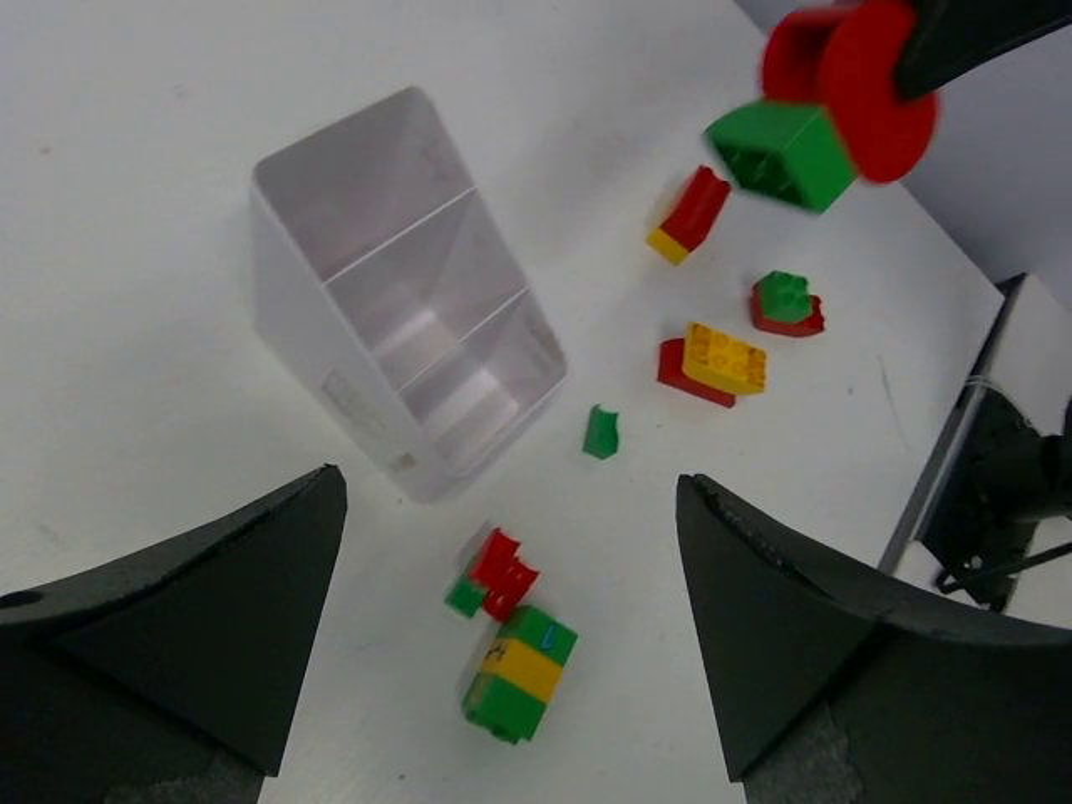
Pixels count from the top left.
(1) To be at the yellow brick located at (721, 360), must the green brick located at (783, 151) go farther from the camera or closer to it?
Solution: farther
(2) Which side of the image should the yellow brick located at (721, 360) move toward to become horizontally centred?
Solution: left
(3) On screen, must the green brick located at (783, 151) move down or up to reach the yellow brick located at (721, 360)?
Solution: down
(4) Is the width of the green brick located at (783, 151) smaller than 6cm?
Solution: yes
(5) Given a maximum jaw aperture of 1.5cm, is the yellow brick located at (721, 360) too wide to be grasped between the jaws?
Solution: yes
